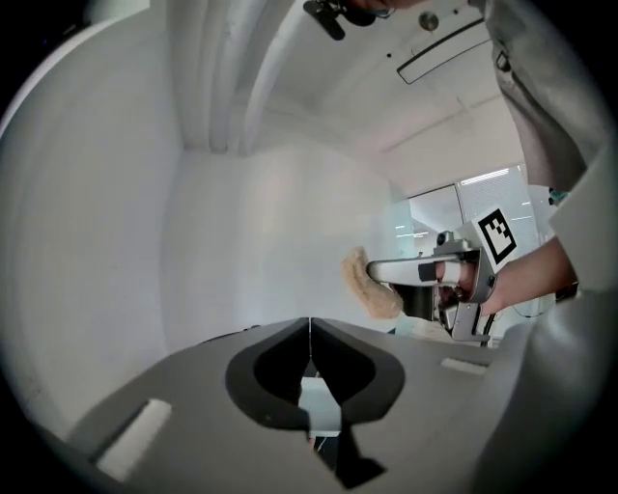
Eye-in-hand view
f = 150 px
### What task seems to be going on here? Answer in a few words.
Handling a tan, spongy item with a gripper

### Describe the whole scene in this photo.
A fisheye view looks past a black gripper over a grey surface in a room with pale walls. On the right, a person's arm is next to a handheld device with a black and white marker, and a tan, spongy-looking item is at the device's tip. Pipes run along the upper part of the room, and there are glass panels in the background.

### Estimate the camera's range to pixel (403, 203). I need it in feet.
Roughly 7.6 ft from the viewpoint.

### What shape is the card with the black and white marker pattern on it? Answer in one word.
Square

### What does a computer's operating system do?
It manages the computer's hardware and lets other programs run on it.

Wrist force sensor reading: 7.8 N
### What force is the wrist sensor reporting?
7.8 N

